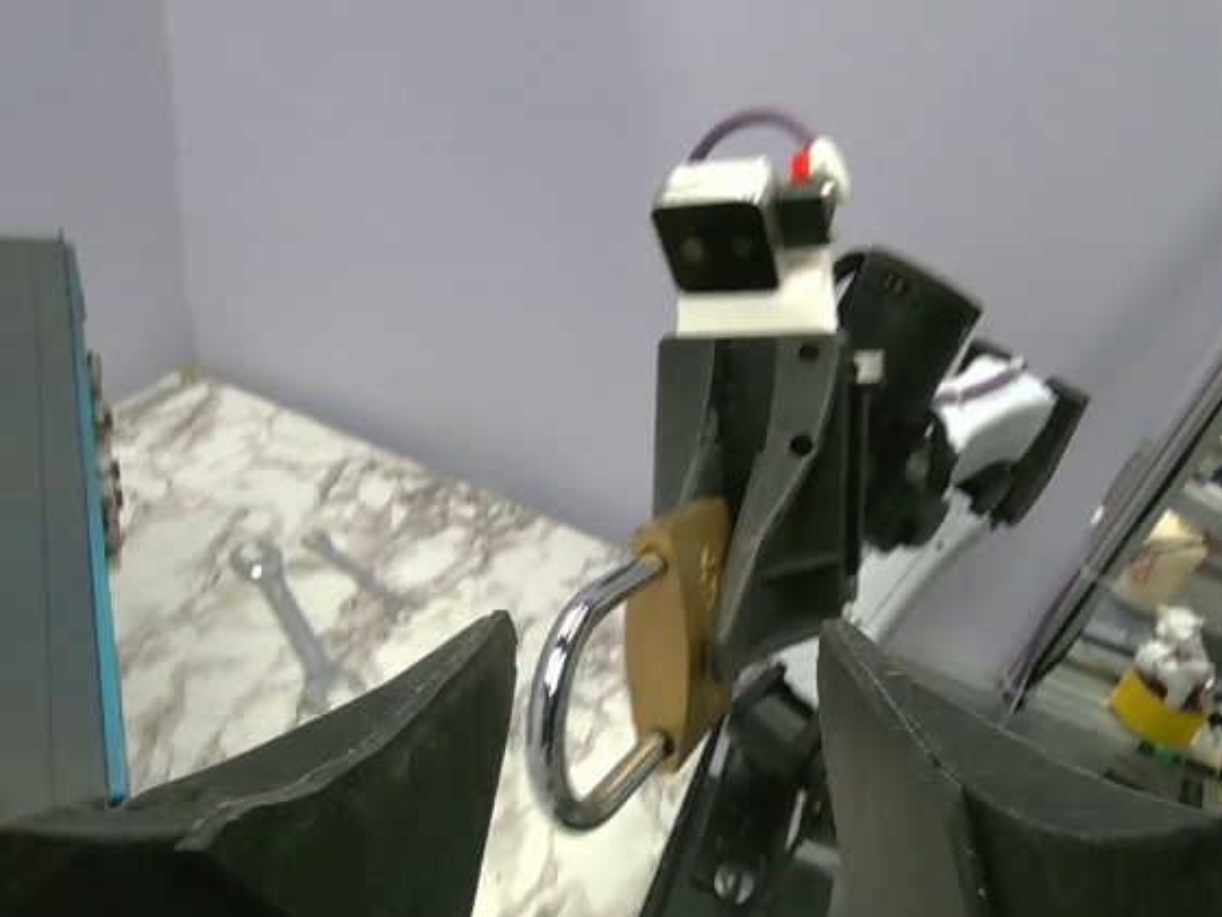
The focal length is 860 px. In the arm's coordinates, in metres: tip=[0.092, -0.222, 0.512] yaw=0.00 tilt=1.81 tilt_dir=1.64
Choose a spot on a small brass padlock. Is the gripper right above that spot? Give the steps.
Small brass padlock: pixel (680, 702)
Where the gripper would land: (606, 819)
Error right in the image ~ 0.017 m
Error up in the image ~ 0.044 m
Image right, in the arm's axes = (cos(yaw), sin(yaw)) = (cos(0.00), sin(0.00)) = (1.000, 0.000)
Image up, in the arm's axes = (-sin(yaw), cos(yaw)) = (0.000, 1.000)
Move = error right * image right + error up * image up = 0.017 * (1.000, 0.000) + 0.044 * (0.000, 1.000) = (0.017, 0.044) m
New position = tip + move = (0.092, -0.222) + (0.017, 0.044) = (0.109, -0.178) m
Distance to move = sqrt(0.017**2 + 0.044**2) = 0.047 m
Lined up (within 0.02 m)? 0.047 >= 0.02, so no
